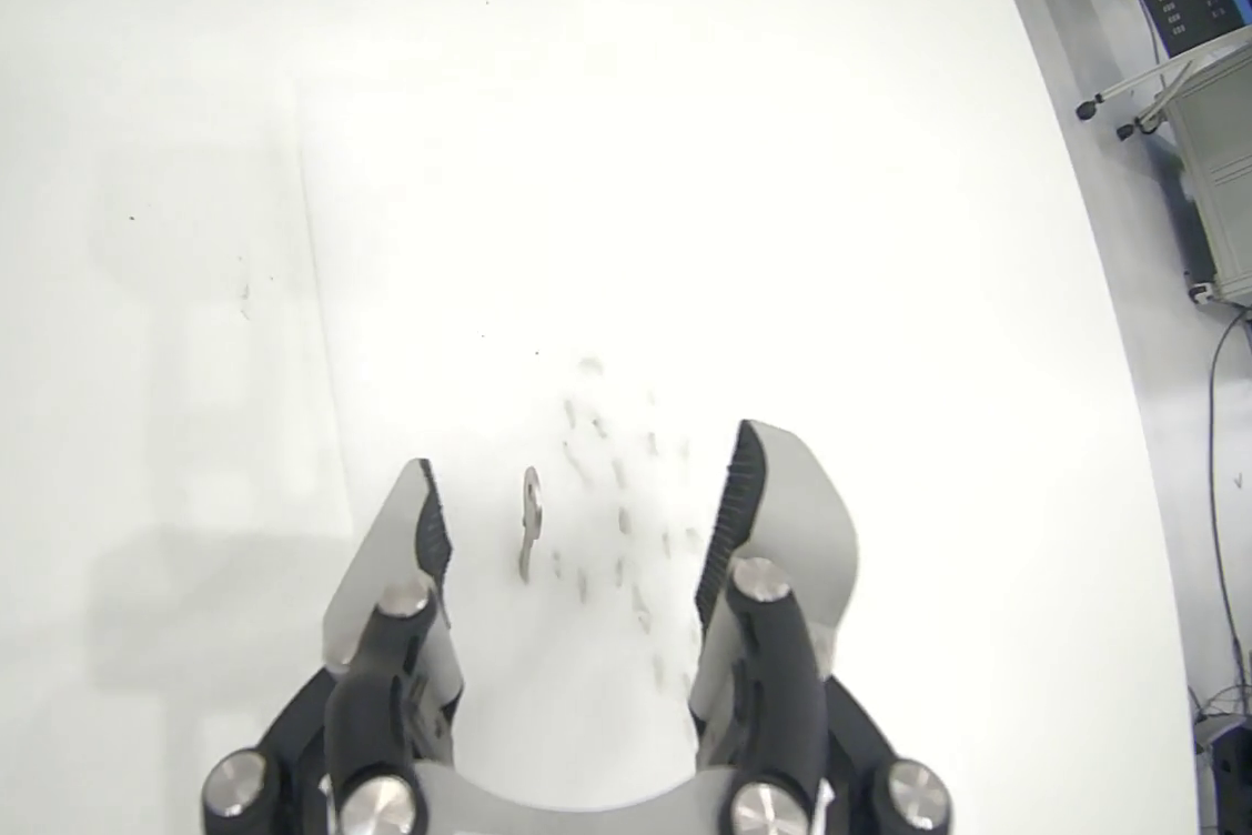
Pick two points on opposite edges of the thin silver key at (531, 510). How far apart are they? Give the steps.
Real span: about 3.2 cm
Opposite edges: (528, 581), (534, 468)
Span in the image = sqrt((534 - 528)^2 + (581 - 468)^2) = 113 px
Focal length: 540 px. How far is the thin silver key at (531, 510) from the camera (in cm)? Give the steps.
Distance from the camera = focal length * real span / span in the image = 540 * 3.2 / 113 = 15.3 cm
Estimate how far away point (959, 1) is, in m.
0.282
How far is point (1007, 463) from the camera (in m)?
0.226
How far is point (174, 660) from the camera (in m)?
0.122
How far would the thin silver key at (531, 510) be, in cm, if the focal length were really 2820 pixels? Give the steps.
Distance from the camera = focal length * real span / span in the image = 2820 * 3.2 / 113 = 79.9 cm
